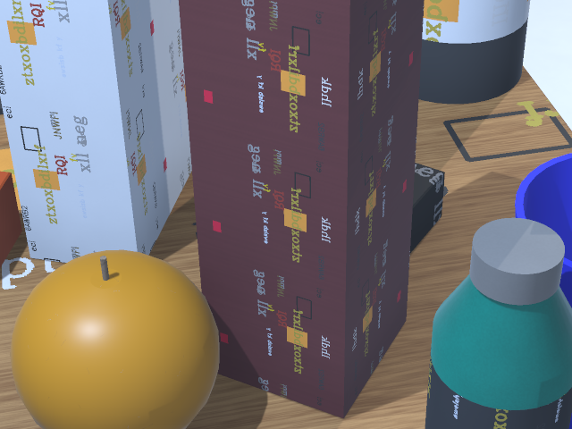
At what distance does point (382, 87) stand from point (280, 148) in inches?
1.72

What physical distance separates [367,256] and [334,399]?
2.62 inches

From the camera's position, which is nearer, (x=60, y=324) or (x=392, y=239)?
(x=60, y=324)

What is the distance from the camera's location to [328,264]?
45.6 cm

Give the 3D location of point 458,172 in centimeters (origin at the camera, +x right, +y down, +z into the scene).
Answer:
(9.3, -2.2, 64.5)

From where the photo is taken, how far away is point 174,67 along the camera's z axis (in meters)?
0.596

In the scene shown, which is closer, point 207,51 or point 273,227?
point 207,51

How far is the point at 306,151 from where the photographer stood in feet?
1.410

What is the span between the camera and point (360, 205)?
17.66 inches

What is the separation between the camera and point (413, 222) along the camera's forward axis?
22.78 inches

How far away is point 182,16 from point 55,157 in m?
0.152

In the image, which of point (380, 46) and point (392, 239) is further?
point (392, 239)

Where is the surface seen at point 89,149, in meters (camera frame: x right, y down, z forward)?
(-0.089, -0.029, 0.542)

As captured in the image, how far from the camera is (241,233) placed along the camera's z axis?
46.9 cm

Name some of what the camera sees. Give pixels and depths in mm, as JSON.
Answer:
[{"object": "bottle", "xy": [504, 336], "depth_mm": 395}]

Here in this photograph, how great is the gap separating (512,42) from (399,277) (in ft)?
0.744

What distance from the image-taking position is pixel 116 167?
545mm

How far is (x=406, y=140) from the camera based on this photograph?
478 mm
